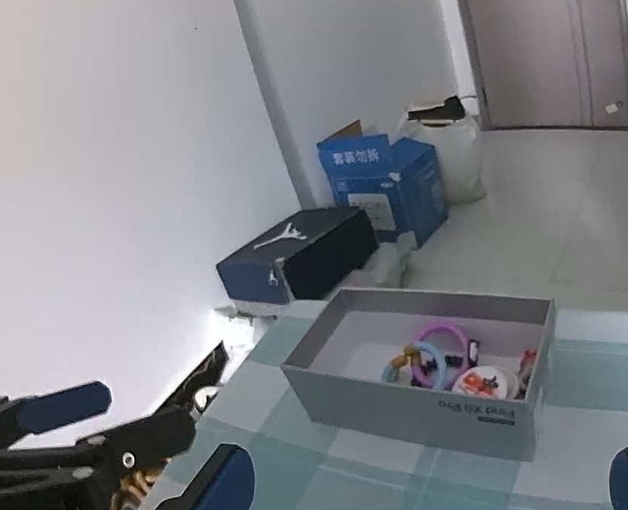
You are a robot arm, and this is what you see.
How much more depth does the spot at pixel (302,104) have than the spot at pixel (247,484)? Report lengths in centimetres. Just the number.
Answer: 133.3
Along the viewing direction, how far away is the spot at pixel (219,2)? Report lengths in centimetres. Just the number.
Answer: 112.0
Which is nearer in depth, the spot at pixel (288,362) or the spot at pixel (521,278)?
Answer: spot at pixel (288,362)
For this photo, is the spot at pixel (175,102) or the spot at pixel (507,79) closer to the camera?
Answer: spot at pixel (175,102)
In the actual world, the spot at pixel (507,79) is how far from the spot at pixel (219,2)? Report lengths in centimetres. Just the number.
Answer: 163.3
